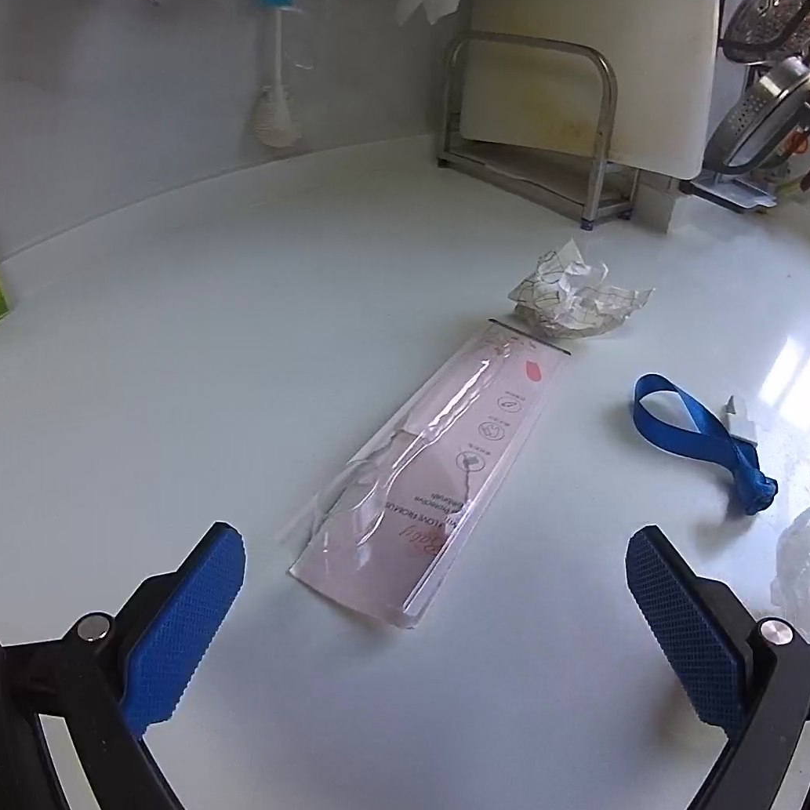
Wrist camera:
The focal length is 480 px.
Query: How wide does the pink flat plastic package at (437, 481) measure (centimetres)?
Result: roughly 5.7 cm
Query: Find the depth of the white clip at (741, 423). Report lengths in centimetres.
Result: roughly 22.3 cm
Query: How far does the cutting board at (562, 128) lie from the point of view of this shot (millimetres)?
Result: roughly 386 mm
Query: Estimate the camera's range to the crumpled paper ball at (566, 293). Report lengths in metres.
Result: roughly 0.232 m
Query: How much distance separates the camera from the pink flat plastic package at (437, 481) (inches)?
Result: roughly 7.7 in
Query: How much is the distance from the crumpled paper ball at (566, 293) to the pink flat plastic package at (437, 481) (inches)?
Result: roughly 4.5 in
